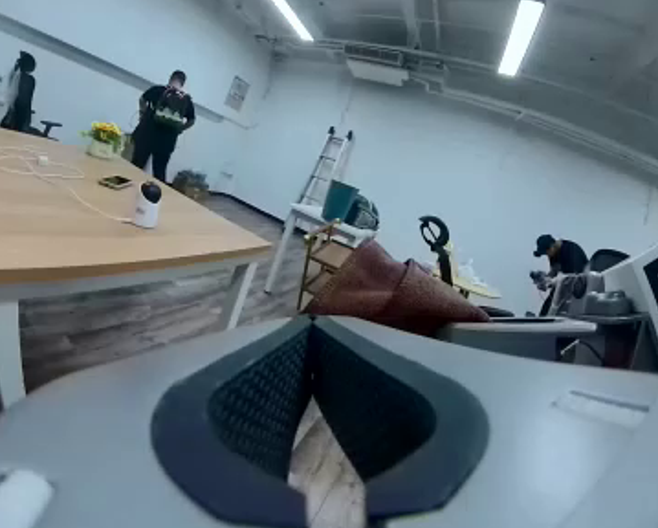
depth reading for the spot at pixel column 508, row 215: 3.54 meters.
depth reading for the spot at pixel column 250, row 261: 0.91 meters.
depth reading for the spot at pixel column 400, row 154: 3.92 meters.
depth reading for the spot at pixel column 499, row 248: 3.65 meters.
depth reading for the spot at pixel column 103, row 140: 0.98 meters.
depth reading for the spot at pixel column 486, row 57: 2.91 meters.
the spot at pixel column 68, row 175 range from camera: 0.66 meters.
